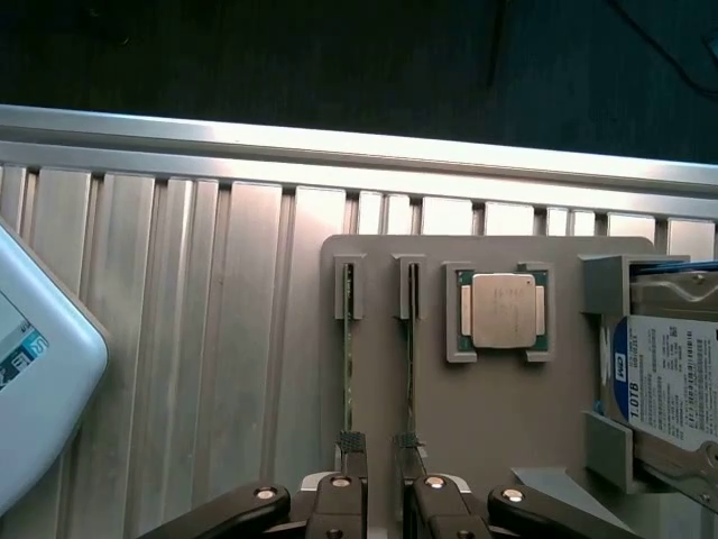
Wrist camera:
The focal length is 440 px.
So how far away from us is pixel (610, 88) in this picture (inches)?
46.9 inches
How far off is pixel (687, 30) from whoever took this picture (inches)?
48.1 inches
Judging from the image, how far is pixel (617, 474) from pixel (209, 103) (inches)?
46.1 inches
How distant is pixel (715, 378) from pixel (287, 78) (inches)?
45.7 inches
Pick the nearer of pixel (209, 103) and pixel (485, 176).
Pixel (485, 176)
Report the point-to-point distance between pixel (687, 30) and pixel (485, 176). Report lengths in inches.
55.1 inches
